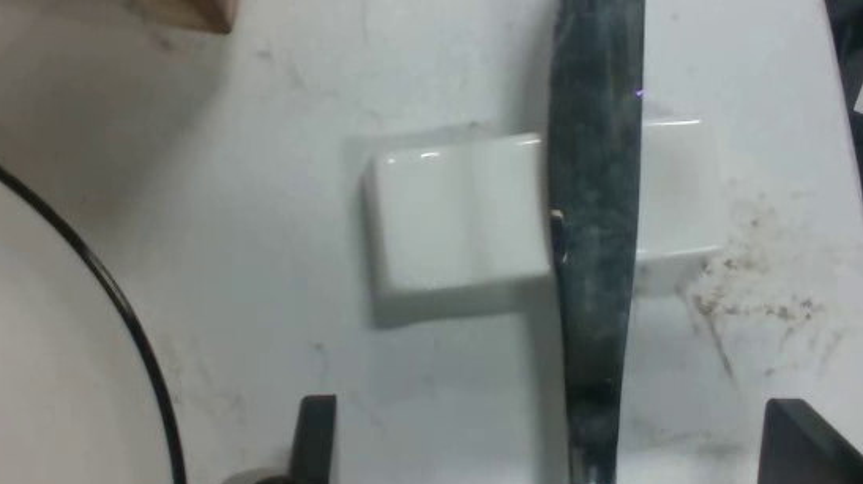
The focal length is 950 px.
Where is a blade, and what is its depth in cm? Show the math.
Pixel: (595, 117)
Edge pixels: (551, 220), (636, 223)
Size in the image = √((636 − 551)² + (223 − 220)²) = 85 px
Actual size ≈ 1.6 cm
Depth = focal length × actual size / size in the image = 950 × 1.6 / 85 = 17.9 cm
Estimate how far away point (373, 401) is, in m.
0.198
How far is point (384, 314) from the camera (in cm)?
20.0
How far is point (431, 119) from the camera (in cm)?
20.5
